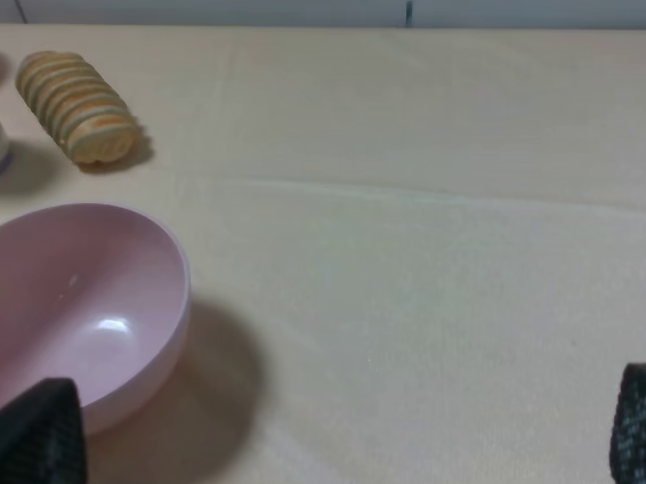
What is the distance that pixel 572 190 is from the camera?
510mm

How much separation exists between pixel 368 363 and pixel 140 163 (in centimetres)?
25.9

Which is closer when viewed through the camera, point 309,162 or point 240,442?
point 240,442

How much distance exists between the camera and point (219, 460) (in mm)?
381

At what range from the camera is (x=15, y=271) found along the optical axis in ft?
1.392

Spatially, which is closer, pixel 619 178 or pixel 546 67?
pixel 619 178

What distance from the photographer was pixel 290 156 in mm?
553

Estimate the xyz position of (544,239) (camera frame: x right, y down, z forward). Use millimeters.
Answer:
(152, -2, 478)

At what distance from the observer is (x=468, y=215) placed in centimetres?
49.9

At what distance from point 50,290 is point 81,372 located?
0.187ft

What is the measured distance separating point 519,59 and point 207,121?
0.282 m

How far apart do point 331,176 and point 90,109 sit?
19.2 centimetres

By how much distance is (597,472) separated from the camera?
1.192 feet

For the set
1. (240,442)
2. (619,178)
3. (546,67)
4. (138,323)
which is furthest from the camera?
(546,67)

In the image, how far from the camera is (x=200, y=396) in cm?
40.8

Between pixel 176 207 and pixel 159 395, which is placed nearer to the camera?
pixel 159 395

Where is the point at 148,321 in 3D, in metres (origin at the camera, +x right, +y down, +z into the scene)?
(-0.107, 0.049, 0.431)

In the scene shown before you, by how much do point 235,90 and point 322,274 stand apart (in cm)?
22.7

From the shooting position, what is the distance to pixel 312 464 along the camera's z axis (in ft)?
1.233

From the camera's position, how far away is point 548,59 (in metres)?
0.622

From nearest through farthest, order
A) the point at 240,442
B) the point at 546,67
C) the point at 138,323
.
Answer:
the point at 240,442 < the point at 138,323 < the point at 546,67

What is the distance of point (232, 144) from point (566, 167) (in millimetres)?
262

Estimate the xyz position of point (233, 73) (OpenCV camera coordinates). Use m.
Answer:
(-0.081, -0.153, 0.632)
